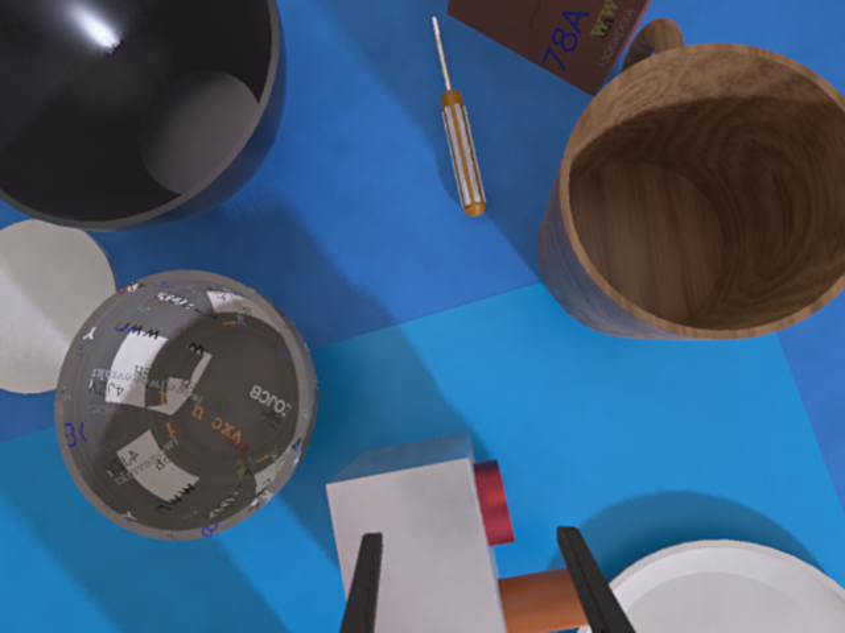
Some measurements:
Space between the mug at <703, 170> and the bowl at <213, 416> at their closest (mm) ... 108 mm
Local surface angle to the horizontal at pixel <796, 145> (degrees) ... 88 deg
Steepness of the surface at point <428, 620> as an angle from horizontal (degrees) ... 0 deg
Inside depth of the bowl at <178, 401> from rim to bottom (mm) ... 52 mm
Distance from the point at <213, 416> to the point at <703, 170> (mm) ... 267 mm
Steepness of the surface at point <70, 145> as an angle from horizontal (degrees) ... 59 deg
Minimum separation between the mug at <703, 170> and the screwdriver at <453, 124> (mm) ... 29 mm
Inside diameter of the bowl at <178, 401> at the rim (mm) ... 101 mm
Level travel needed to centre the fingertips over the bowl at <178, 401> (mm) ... 121 mm
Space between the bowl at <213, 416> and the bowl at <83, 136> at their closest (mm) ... 19 mm
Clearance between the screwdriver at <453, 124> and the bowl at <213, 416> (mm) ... 101 mm
